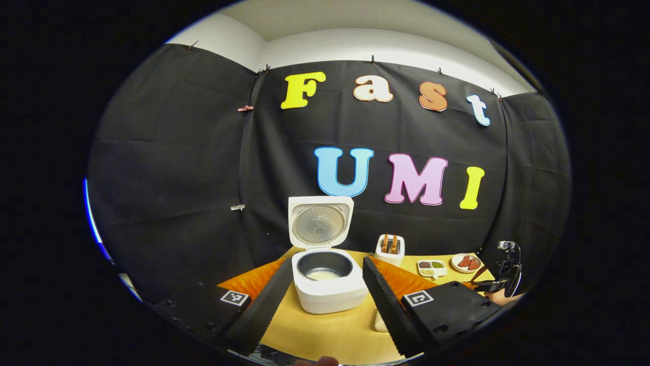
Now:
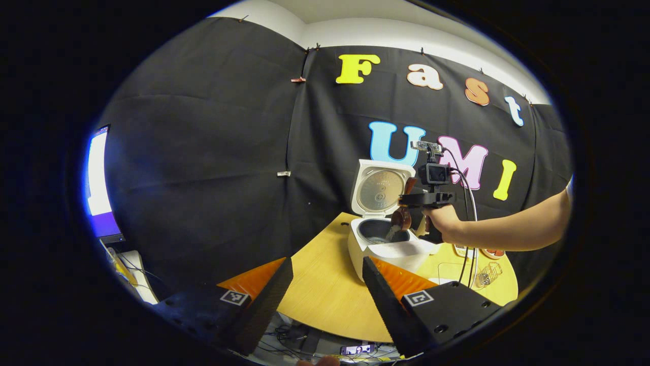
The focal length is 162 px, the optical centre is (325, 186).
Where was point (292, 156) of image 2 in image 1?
[244, 189]
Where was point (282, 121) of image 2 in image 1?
[230, 154]
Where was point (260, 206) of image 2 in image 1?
[218, 239]
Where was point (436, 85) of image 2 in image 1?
[386, 96]
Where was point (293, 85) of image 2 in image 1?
[241, 115]
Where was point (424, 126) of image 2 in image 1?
[372, 145]
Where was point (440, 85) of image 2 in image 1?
[389, 96]
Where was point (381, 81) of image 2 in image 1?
[326, 101]
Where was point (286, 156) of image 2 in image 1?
[238, 190]
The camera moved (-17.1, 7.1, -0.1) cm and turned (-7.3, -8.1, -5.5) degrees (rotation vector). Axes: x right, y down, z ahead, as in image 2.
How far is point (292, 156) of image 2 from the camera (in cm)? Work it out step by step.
In image 1: (244, 189)
Lens distortion: too large to triangulate
Estimated depth ≈ 103.5 cm
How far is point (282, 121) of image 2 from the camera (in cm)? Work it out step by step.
In image 1: (230, 154)
Lens distortion: too large to triangulate
Estimated depth ≈ 91.3 cm
